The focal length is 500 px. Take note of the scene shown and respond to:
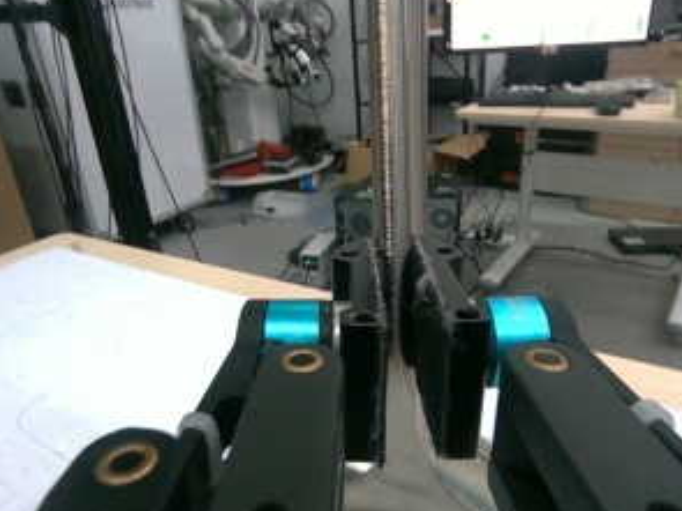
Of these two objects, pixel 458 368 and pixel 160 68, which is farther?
pixel 160 68

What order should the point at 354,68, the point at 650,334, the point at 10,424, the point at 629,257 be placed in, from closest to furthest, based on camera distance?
the point at 10,424, the point at 650,334, the point at 629,257, the point at 354,68

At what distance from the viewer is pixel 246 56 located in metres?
3.061

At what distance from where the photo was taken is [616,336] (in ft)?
5.034

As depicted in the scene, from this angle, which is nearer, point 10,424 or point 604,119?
point 10,424

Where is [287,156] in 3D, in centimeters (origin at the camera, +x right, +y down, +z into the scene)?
(-33.3, -62.2, 315.8)

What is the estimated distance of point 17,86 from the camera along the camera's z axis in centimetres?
203.7

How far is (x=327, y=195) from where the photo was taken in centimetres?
306.9

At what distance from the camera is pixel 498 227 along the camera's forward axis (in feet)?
7.704

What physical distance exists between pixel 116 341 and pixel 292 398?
459mm

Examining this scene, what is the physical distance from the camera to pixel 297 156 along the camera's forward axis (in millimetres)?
3214

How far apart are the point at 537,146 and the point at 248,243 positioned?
141.2cm

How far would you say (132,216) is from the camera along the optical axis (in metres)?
1.488

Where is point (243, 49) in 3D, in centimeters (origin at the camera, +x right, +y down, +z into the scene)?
(-58.9, -124.7, 305.6)

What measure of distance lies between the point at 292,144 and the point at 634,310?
7.576 feet

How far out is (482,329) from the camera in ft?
0.255

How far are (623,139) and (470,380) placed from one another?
1941 millimetres
